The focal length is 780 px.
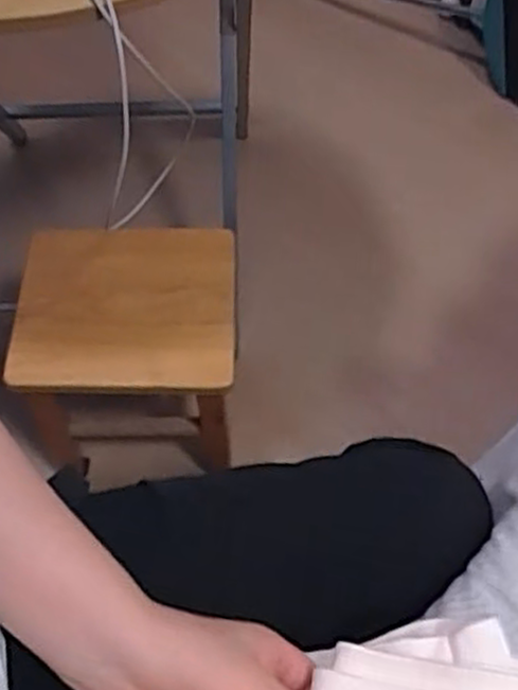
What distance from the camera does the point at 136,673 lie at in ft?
1.306

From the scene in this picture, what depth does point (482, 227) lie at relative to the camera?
1.364 metres

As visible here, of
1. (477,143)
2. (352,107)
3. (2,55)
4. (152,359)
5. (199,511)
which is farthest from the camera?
(352,107)

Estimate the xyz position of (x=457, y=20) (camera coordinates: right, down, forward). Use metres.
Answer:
(0.419, -0.689, 1.638)

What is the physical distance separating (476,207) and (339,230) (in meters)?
0.269

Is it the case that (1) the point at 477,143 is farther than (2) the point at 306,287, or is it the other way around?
(1) the point at 477,143

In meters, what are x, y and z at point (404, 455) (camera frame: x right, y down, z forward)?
(0.109, 0.082, 0.610)

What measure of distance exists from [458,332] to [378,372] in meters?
0.143

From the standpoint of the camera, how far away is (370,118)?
5.465 ft

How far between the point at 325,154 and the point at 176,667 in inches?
50.79

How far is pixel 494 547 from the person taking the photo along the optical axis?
0.555 metres

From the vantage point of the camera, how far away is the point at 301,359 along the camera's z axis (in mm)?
1257

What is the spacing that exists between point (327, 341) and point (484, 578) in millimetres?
753

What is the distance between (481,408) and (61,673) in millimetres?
910

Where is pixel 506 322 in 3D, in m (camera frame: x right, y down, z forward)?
(0.385, -0.038, 1.251)

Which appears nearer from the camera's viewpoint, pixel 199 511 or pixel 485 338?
pixel 199 511

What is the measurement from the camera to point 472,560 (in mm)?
556

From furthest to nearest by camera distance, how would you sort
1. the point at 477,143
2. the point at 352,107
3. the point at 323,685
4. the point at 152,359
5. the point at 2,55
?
the point at 352,107, the point at 477,143, the point at 2,55, the point at 152,359, the point at 323,685

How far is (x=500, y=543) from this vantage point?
554 millimetres

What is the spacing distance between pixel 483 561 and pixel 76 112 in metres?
1.169

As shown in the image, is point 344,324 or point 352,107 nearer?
point 344,324

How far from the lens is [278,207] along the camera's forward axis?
1335 millimetres

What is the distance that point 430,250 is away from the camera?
1334mm
